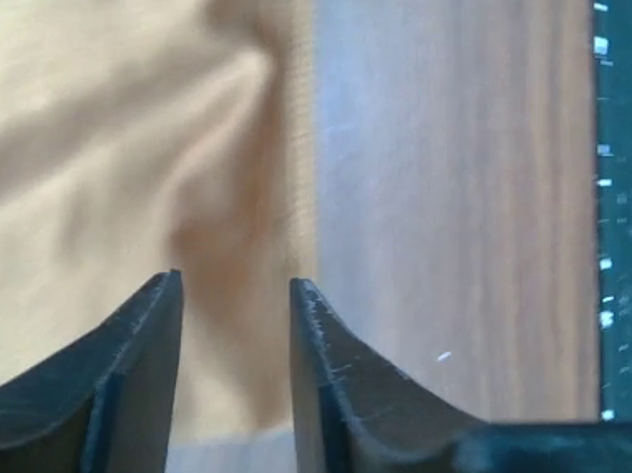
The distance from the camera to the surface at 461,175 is 26.2cm.
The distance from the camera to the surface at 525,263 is 27.4cm.
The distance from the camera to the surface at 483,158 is 26.4cm.
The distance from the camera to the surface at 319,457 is 6.8cm.
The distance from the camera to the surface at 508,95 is 26.4cm.
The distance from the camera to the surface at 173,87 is 22.7cm.
